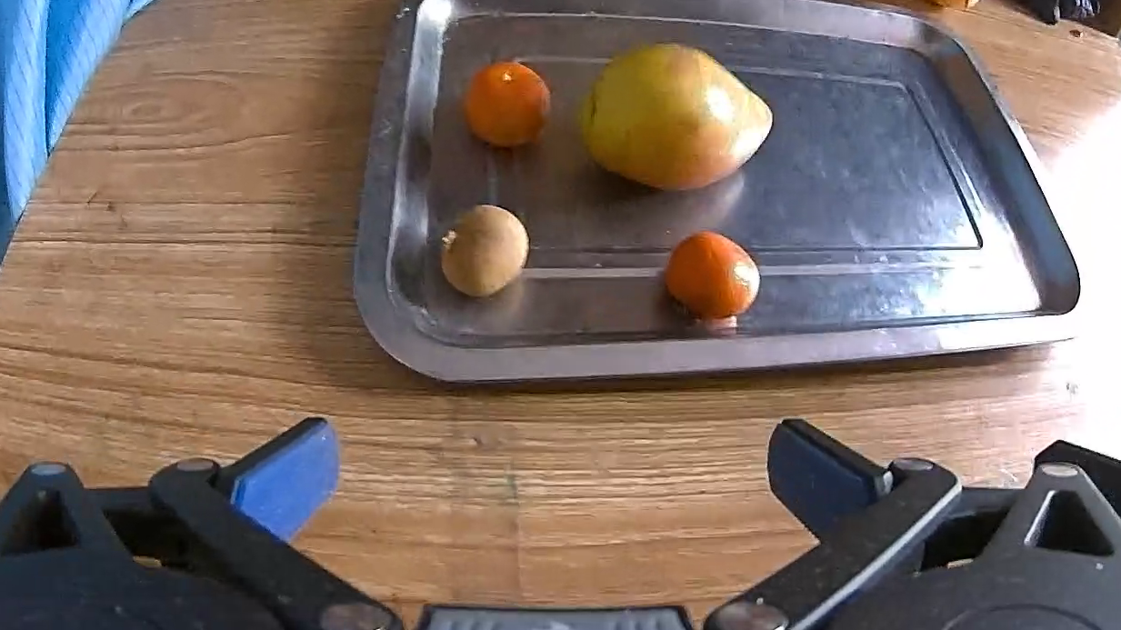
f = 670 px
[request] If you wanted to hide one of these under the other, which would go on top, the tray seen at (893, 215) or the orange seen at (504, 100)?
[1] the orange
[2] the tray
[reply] [2] the tray
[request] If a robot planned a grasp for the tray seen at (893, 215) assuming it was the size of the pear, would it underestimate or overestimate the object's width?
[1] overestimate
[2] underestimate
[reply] [2] underestimate
